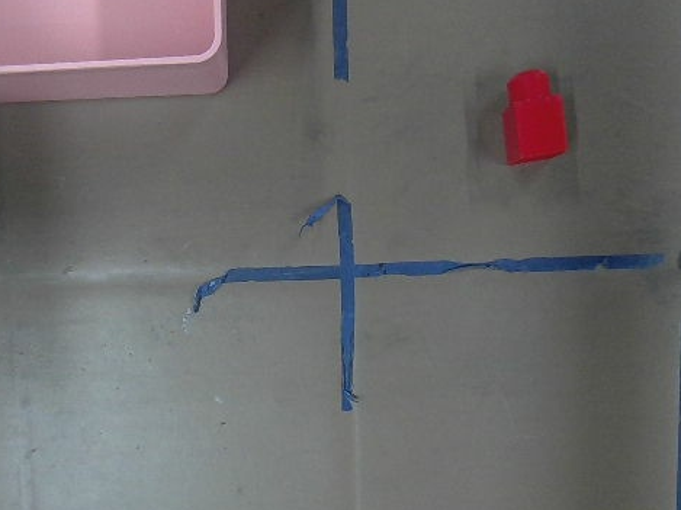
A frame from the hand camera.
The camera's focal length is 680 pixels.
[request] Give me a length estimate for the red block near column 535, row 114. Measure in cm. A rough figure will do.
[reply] 6 cm
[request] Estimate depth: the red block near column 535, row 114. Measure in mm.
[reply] 440 mm
